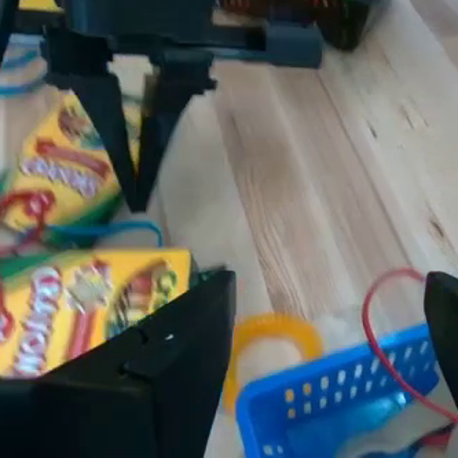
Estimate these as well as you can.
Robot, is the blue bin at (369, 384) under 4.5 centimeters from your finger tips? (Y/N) N
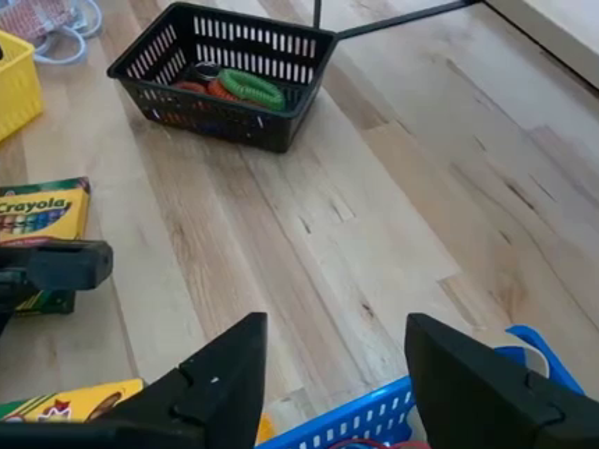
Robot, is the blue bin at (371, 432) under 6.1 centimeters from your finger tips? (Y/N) N
